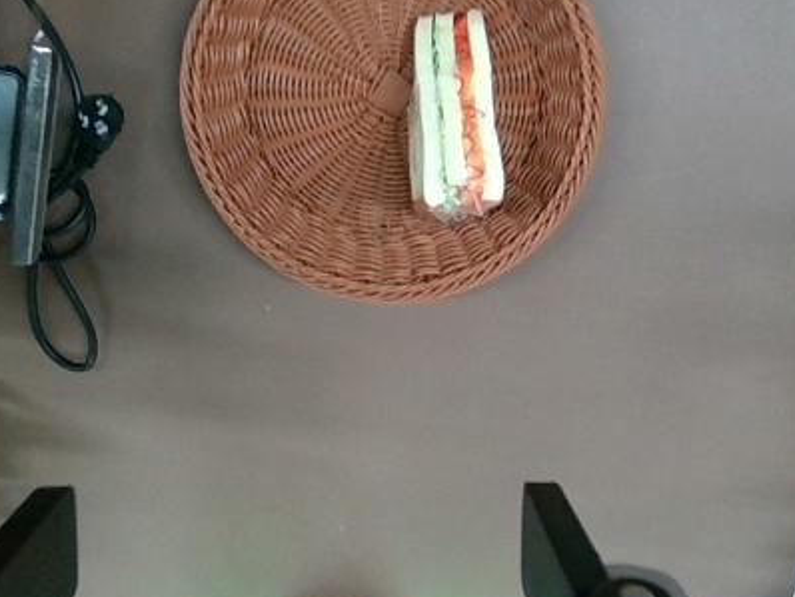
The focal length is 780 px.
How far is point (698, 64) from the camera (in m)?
0.579
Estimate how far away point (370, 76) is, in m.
0.567
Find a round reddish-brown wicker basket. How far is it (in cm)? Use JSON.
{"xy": [290, 82], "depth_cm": 57.0}
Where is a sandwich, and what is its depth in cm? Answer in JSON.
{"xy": [456, 112], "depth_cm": 50.1}
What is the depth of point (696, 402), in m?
0.641
